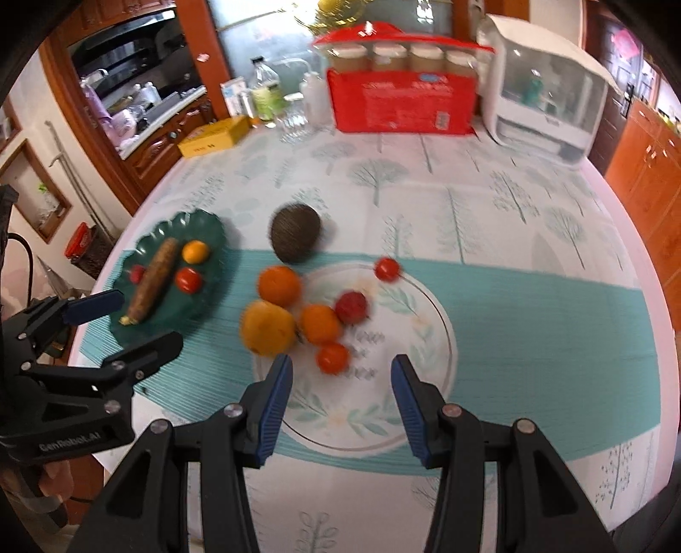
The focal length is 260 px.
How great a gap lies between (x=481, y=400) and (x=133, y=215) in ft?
5.087

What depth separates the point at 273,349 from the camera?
0.226m

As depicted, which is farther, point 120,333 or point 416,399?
point 120,333

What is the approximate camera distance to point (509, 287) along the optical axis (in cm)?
25.8

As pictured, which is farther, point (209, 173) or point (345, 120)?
point (209, 173)

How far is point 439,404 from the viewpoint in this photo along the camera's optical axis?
3.08 inches

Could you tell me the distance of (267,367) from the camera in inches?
9.83

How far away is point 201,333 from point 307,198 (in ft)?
0.791

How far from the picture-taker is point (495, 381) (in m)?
0.212

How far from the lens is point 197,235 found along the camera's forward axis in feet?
1.162

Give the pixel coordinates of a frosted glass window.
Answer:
(272, 33)

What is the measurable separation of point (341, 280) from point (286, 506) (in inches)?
9.64

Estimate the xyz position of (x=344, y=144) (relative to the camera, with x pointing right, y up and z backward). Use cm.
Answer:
(0.6, 28.7, -44.5)

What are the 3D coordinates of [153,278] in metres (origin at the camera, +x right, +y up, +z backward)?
(-0.256, 0.020, -0.288)

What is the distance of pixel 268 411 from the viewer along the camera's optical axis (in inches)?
3.07

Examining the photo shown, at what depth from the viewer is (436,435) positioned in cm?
6.6

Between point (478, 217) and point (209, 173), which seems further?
point (209, 173)

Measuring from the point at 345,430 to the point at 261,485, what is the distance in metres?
0.102
